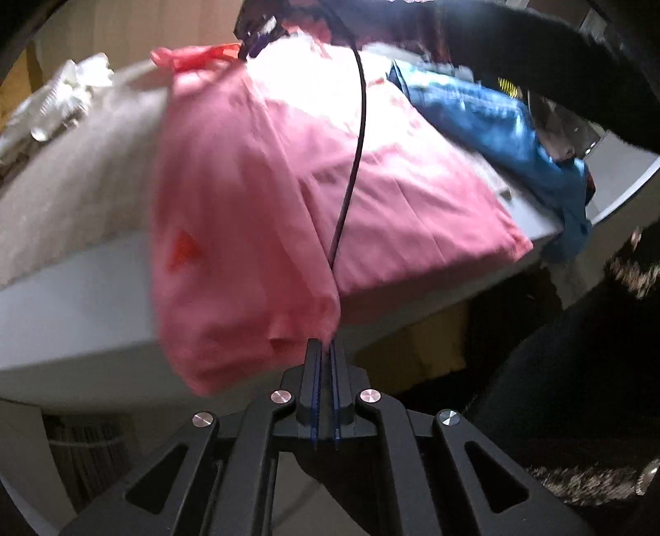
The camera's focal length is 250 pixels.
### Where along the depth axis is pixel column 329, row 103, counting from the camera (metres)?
approx. 0.255 metres

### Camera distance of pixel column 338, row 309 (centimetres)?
approx. 13.2 centimetres

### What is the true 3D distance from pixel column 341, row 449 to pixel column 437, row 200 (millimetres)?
approx. 214 millimetres

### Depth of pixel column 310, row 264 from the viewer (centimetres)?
approx. 13.6 centimetres

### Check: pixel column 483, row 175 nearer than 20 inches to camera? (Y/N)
Y

